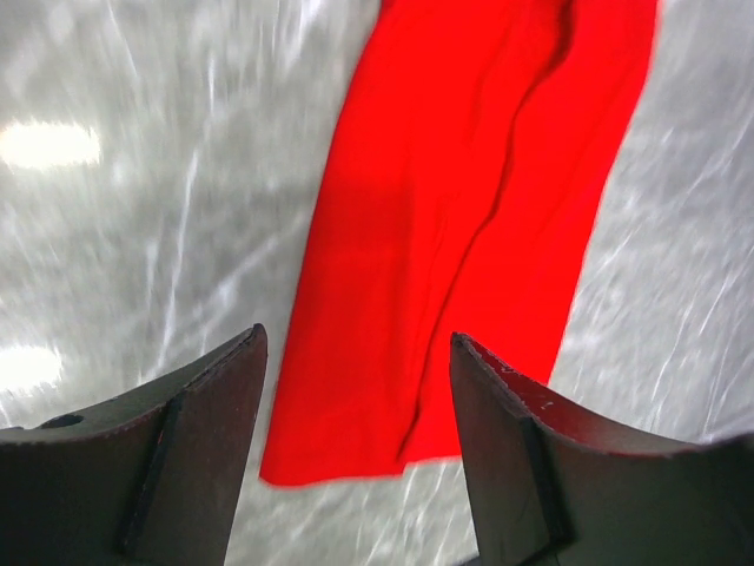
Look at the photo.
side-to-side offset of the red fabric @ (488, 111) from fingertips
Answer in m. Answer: 0.080 m to the right
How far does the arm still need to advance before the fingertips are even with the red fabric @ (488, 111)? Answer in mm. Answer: 211 mm
